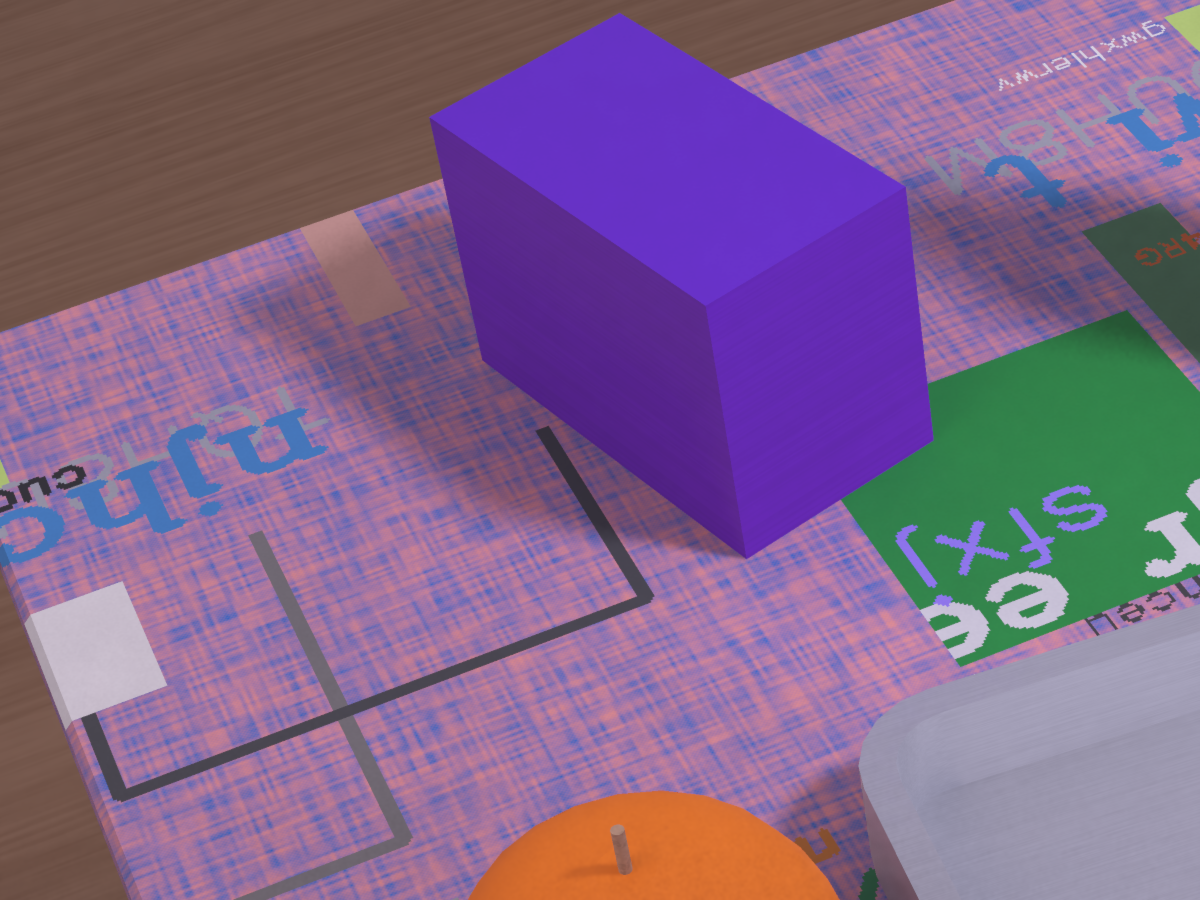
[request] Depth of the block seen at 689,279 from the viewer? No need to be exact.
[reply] 725 millimetres
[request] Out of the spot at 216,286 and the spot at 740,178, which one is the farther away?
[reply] the spot at 216,286
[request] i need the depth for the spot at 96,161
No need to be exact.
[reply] 2340 millimetres
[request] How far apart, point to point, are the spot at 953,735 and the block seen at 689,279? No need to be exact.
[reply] 113 millimetres
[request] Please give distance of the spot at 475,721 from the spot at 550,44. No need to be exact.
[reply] 1665 millimetres
